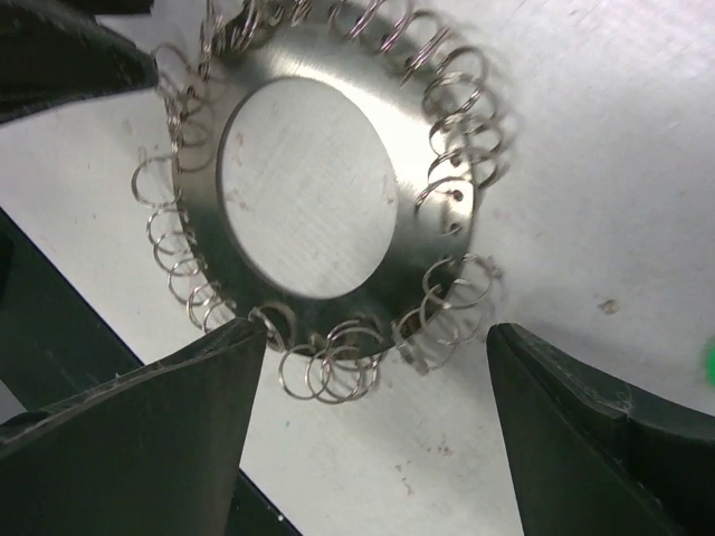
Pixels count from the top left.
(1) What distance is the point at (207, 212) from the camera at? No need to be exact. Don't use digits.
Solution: twenty-two centimetres
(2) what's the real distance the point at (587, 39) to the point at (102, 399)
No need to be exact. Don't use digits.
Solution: fourteen centimetres
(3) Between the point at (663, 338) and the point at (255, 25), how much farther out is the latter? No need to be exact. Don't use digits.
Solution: four centimetres
